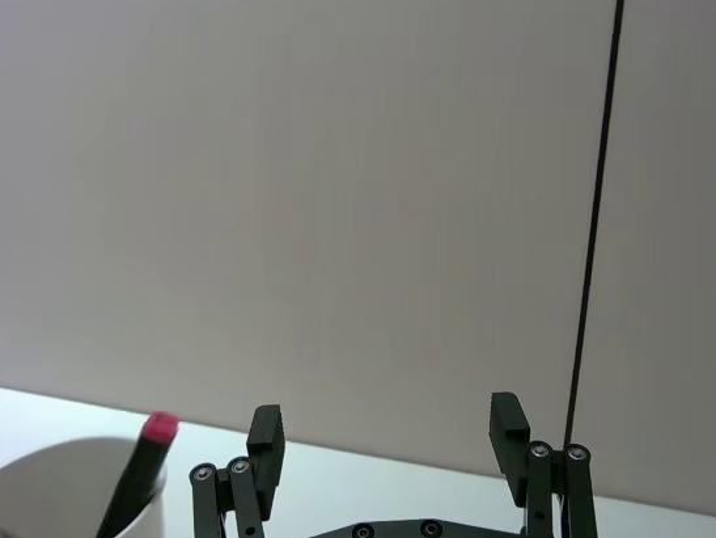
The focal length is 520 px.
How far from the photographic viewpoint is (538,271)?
1.079ft

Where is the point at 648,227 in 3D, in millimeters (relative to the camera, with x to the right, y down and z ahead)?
(172, -25, 299)

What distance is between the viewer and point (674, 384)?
0.329 meters

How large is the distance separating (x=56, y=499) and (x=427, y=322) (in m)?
0.240

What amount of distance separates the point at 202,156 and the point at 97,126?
9.0 centimetres

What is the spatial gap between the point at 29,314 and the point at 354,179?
1.167 ft

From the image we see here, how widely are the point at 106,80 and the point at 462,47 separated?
0.255 m

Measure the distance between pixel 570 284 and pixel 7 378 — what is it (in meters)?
0.549

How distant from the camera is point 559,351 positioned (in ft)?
1.132

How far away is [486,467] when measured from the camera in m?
0.398

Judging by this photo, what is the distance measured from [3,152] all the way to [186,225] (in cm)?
17.6

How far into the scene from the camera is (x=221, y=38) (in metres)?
0.336

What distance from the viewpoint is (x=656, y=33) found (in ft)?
0.861

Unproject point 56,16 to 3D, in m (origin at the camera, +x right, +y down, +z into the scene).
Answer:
(-0.214, -0.180, 0.368)

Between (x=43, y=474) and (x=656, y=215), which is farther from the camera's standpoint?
(x=656, y=215)

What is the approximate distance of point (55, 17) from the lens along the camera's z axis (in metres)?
0.369

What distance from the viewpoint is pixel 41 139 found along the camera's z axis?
1.353ft

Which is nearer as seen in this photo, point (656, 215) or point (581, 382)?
point (656, 215)

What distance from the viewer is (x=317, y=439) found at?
17.26 inches

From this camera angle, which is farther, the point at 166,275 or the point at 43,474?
the point at 166,275

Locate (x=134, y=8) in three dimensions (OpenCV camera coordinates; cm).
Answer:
(-15.0, -17.6, 34.7)

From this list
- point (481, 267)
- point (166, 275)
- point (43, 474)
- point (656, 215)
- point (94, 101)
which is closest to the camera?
point (43, 474)

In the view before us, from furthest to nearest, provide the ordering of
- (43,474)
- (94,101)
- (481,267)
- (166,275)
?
(166,275), (94,101), (481,267), (43,474)
